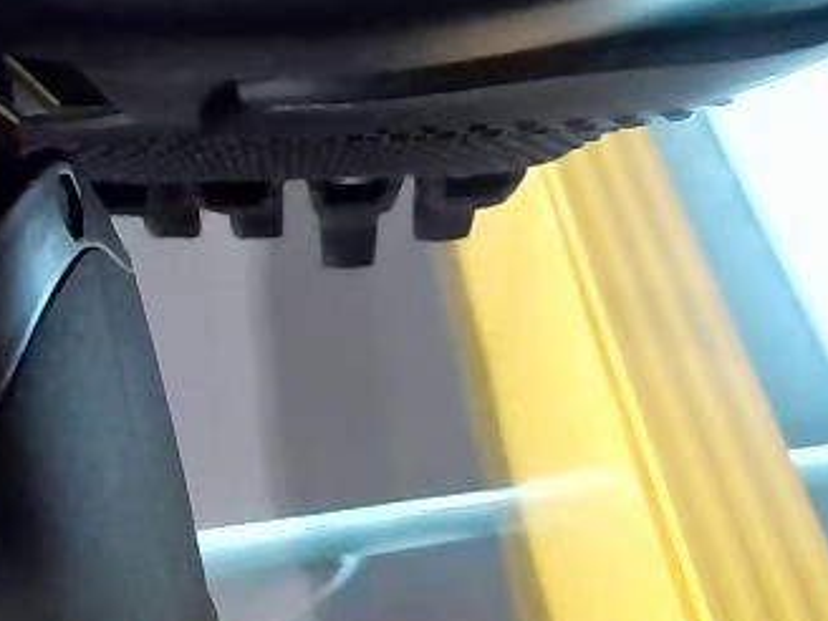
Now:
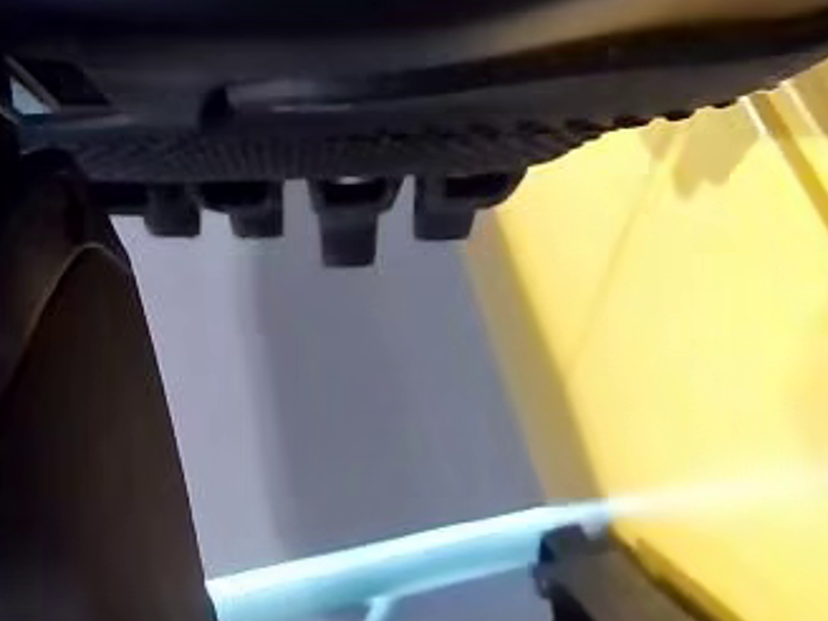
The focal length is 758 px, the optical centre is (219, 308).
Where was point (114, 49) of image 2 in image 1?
on the gripper
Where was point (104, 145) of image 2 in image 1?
on the gripper
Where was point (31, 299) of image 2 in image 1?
on the gripper
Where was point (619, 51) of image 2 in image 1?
on the gripper
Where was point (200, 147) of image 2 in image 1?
on the gripper
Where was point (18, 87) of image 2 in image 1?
on the gripper
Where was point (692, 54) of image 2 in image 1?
on the gripper
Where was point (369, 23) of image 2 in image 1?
on the gripper
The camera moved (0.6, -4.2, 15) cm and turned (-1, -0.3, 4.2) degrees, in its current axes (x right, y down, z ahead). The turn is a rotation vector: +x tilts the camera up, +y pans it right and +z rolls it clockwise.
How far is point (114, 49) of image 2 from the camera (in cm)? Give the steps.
In image 1: it moves with the camera, so can't triangulate
Depth by eye ~ 6.1 cm
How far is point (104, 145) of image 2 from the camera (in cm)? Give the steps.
In image 1: it moves with the camera, so can't triangulate
Depth by eye ~ 8.2 cm
